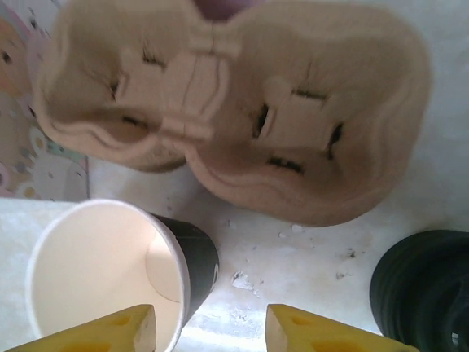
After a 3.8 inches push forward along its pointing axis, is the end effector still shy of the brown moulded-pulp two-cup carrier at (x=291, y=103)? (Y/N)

Y

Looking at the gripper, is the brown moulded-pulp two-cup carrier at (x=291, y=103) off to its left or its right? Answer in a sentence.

Relative to my fingers, the brown moulded-pulp two-cup carrier at (x=291, y=103) is on my right.

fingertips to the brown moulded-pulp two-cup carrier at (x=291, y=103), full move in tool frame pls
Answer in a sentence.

In the end effector's own frame, reaching the brown moulded-pulp two-cup carrier at (x=291, y=103) takes a move of 1.9 inches right, 1.6 inches up and 5.0 inches forward.

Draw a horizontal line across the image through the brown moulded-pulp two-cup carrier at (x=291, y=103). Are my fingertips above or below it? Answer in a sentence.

In the image, the fingertips are below the brown moulded-pulp two-cup carrier at (x=291, y=103).

